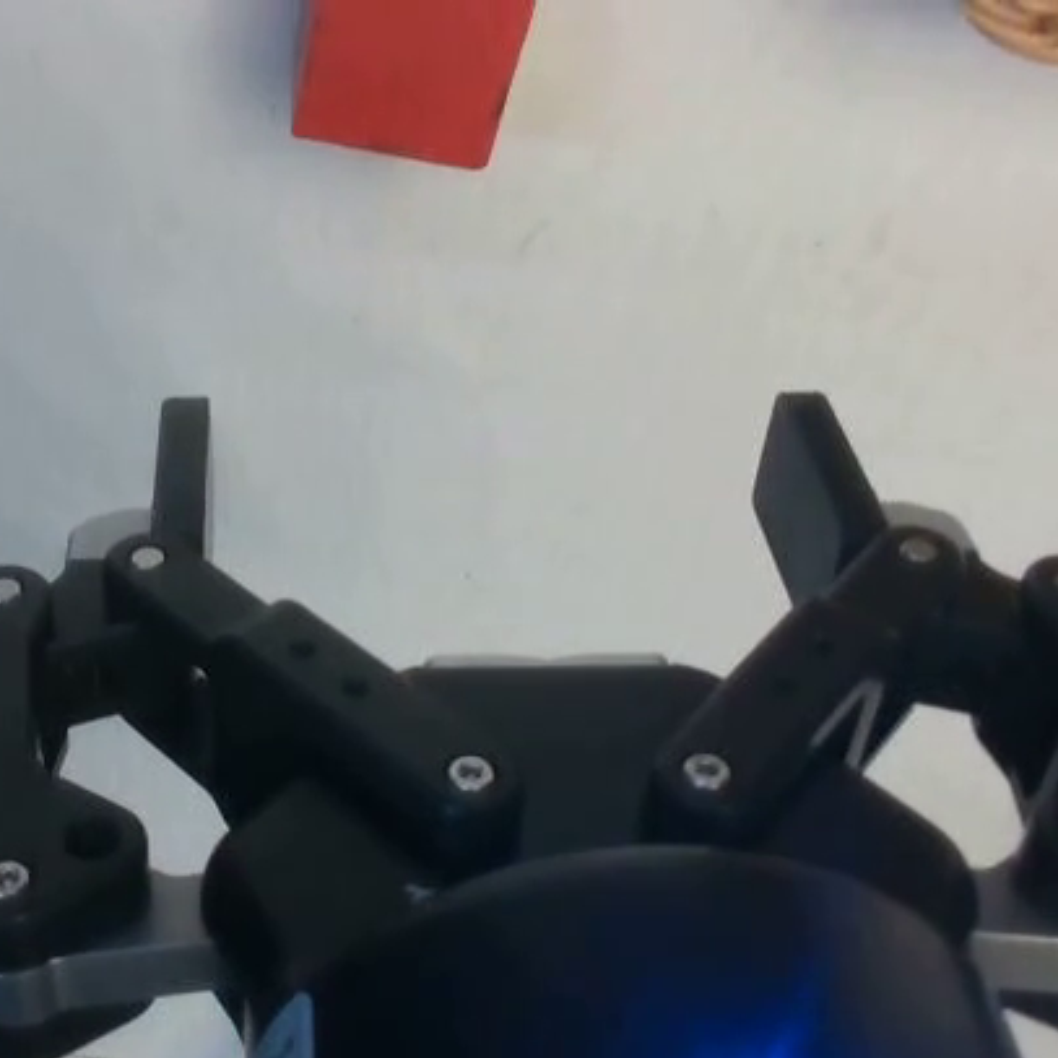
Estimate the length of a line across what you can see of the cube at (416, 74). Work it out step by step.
Real size ≈ 4.9 cm
Endpoints: (300, 61), (510, 86)
Apparent size = √((510 − 300)² + (86 − 61)²) = 211 px
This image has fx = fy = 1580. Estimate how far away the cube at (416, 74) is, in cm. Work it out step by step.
Distance from the camera = focal length × real size / apparent size = 1580 × 4.9 / 211 = 36.7 cm
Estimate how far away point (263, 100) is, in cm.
43.0
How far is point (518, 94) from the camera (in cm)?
42.9
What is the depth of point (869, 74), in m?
0.425
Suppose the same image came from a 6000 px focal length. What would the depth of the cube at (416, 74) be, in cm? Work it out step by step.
Distance from the camera = focal length × real size / apparent size = 6000 × 4.9 / 211 = 139.3 cm
